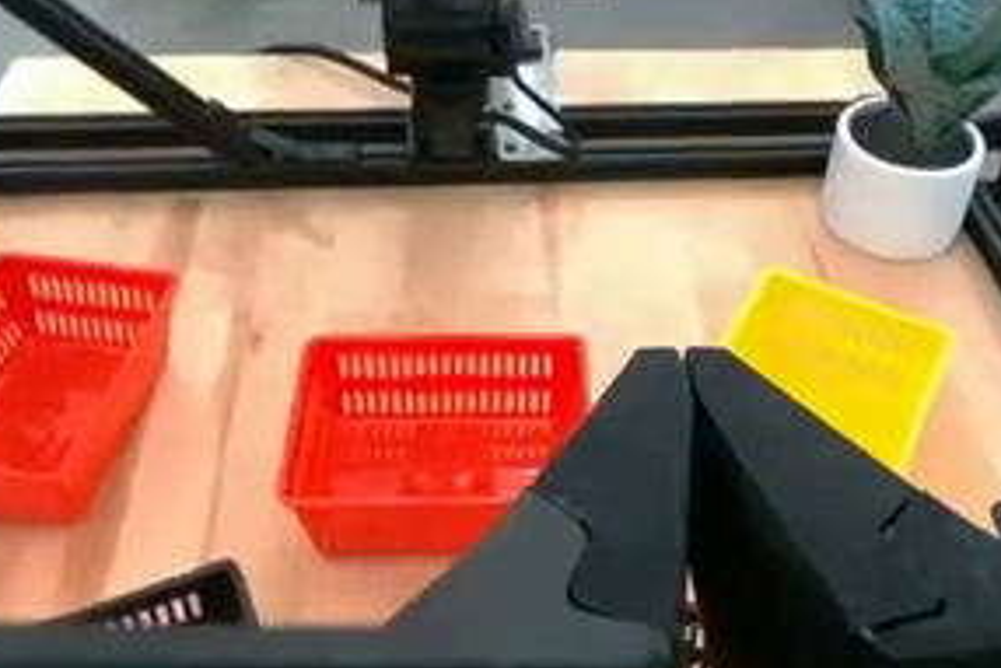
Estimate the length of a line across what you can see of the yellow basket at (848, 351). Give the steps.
True span ≈ 10.9 cm
Edges: (734, 330), (927, 401)
Apparent span = √((927 - 734)² + (401 - 330)²) = 206 px
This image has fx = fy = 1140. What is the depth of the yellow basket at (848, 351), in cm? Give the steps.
Distance = focal length × true span / apparent span = 1140 × 10.9 / 206 = 60.3 cm
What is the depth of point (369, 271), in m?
0.73
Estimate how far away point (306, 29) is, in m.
2.50
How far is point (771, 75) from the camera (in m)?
0.93
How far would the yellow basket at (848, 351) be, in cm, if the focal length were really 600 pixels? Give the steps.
Distance = focal length × true span / apparent span = 600 × 10.9 / 206 = 31.7 cm
